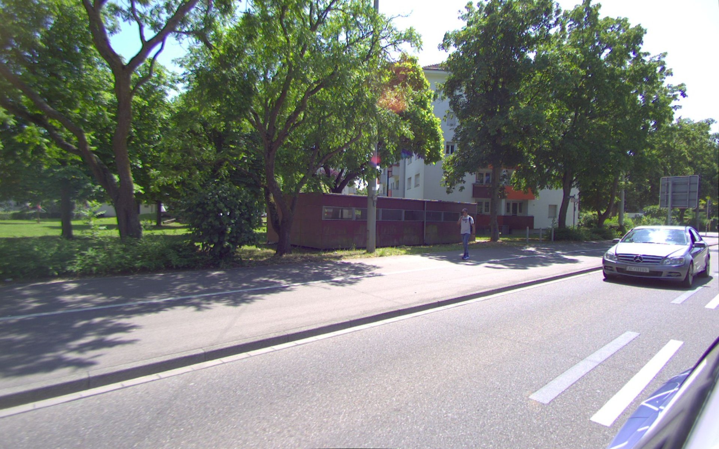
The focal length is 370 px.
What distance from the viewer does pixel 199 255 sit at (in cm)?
892

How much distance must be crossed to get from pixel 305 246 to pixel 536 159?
1571 cm

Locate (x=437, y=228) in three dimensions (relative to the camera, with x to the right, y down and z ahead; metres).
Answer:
(4.34, 0.42, 19.58)

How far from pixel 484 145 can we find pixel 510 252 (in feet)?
17.6

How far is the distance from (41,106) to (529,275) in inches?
502

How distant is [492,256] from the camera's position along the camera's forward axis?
13152 millimetres

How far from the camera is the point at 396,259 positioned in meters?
11.6

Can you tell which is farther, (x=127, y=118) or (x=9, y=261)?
(x=127, y=118)

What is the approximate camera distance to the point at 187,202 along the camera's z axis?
930cm

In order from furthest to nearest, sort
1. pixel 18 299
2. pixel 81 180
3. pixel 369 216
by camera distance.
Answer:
1. pixel 81 180
2. pixel 369 216
3. pixel 18 299

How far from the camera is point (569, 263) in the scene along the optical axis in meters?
12.1

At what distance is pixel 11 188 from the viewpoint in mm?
17129

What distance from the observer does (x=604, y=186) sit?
2866 centimetres

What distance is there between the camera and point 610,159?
66.9ft

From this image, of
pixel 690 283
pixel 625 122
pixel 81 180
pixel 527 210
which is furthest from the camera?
pixel 527 210

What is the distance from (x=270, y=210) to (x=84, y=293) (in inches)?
247

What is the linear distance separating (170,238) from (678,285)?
40.3 ft

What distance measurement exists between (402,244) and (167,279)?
39.9 ft

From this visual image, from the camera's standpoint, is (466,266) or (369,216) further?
(369,216)

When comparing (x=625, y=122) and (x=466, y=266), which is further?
(x=625, y=122)

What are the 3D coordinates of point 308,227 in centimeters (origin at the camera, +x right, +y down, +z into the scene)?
(-195, 31, 1569)

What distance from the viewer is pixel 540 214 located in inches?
1363

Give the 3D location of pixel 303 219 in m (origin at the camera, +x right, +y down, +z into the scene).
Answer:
(-2.20, -0.02, 15.95)
